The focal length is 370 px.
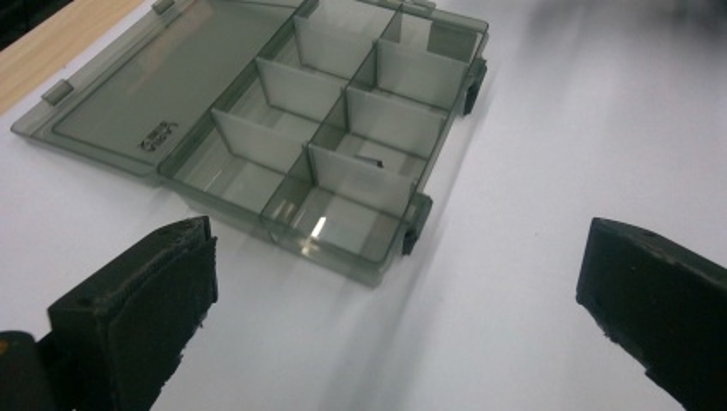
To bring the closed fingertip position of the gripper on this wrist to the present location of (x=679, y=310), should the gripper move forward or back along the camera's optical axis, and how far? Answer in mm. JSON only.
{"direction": "back", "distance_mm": 47}

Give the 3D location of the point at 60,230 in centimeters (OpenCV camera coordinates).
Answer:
(-18.4, 1.5, 22.4)

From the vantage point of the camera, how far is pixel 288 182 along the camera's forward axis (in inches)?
7.82

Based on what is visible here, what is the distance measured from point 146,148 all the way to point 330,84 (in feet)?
0.399

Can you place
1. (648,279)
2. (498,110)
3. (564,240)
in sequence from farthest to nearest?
(498,110) → (564,240) → (648,279)

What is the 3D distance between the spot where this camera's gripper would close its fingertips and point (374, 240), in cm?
10.7

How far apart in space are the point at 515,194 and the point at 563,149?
0.177ft

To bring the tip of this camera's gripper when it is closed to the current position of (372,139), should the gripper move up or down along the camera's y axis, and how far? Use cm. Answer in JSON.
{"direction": "up", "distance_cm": 5.2}

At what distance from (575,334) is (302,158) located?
17.4cm

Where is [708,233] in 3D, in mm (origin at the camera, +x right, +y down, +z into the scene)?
(210, 17, 224)

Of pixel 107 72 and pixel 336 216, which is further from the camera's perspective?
pixel 107 72

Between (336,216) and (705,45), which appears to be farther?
(705,45)

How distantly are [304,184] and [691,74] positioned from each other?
31.4 centimetres

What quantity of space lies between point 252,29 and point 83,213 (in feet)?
0.625

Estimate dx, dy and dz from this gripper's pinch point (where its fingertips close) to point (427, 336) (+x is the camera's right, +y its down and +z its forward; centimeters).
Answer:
(2.4, 6.2, 8.2)

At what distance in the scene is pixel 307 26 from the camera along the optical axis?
0.258m

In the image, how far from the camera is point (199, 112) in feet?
0.866

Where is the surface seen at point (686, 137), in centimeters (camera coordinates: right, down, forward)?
(22.7, -4.8, 26.0)

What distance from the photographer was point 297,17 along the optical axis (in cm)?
25.6

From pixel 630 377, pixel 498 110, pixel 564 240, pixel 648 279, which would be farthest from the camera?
pixel 498 110

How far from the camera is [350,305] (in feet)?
0.667

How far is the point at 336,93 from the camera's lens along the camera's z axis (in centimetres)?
23.1

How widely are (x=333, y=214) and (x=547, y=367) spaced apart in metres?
0.142

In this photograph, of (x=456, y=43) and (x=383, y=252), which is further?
(x=456, y=43)

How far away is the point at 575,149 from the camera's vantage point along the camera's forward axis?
0.255 meters

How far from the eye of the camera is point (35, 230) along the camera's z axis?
0.736ft

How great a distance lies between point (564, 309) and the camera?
20.3 centimetres
